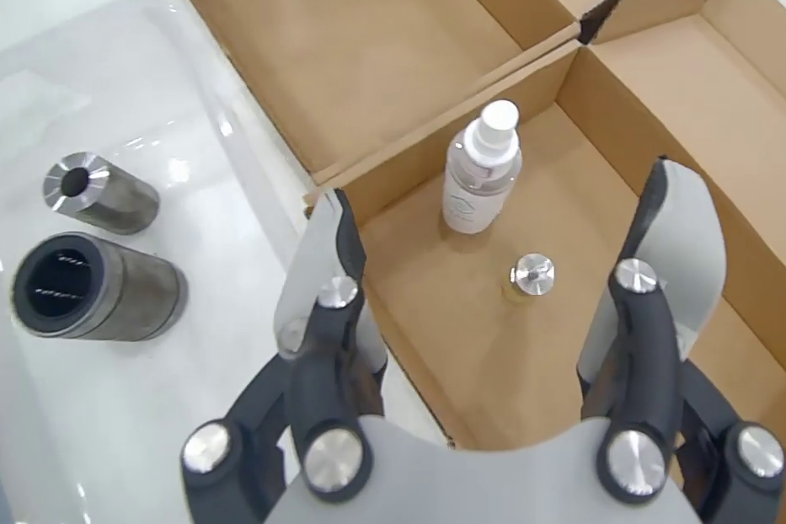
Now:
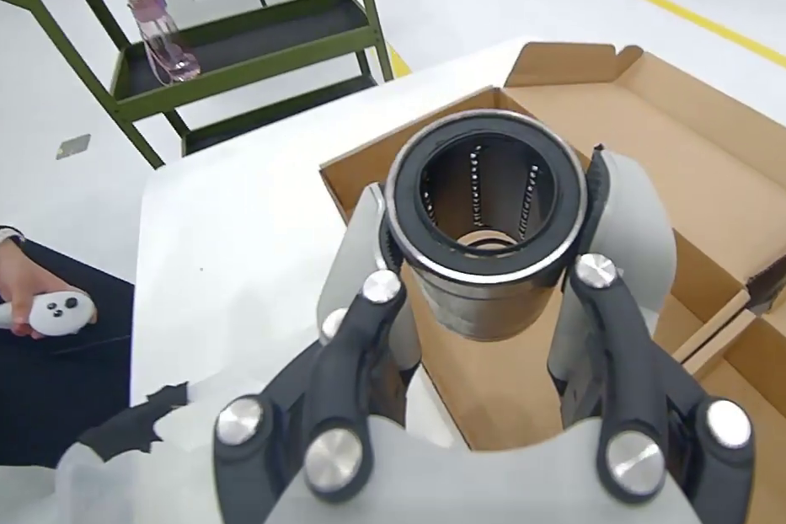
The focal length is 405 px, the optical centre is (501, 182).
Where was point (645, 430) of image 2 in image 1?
on the gripper
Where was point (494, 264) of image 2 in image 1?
moved
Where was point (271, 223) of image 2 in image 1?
out of view
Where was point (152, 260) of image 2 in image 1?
out of view
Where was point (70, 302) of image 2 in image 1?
out of view
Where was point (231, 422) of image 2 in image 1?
on the gripper
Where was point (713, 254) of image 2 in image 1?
out of view
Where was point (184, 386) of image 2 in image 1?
out of view
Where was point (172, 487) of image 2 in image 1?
out of view
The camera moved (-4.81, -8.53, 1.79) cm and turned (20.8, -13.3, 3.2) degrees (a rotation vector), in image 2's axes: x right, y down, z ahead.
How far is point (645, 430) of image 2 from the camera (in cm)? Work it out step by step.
In image 1: it moves with the camera, so can't triangulate
Depth ≈ 6.1 cm
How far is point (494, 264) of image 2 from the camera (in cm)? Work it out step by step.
In image 1: it moved, so can't triangulate
Depth ≈ 9.8 cm
